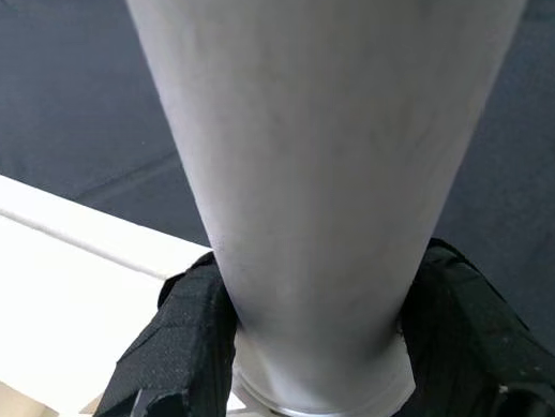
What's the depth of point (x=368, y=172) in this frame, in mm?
Its depth is about 51 mm.
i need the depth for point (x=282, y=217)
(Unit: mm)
Depth: 55 mm.
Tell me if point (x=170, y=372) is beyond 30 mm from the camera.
yes
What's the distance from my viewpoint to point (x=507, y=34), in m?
Point (x=507, y=34) sits about 0.050 m away.
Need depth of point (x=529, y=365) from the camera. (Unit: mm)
61 mm from the camera.
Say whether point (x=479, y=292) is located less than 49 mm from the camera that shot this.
no
